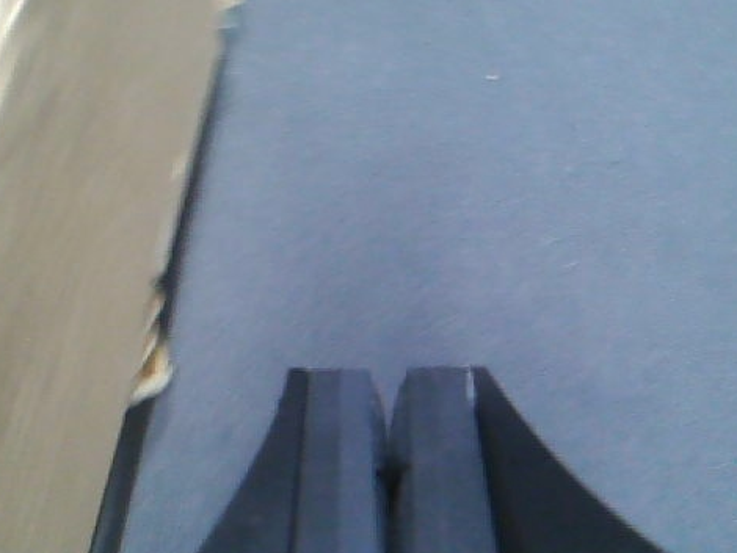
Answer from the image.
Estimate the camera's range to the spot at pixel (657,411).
Its depth is about 0.357 m.
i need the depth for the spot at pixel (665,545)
0.334 m, roughly.
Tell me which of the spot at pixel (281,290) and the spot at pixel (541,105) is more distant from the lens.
The farther one is the spot at pixel (541,105).
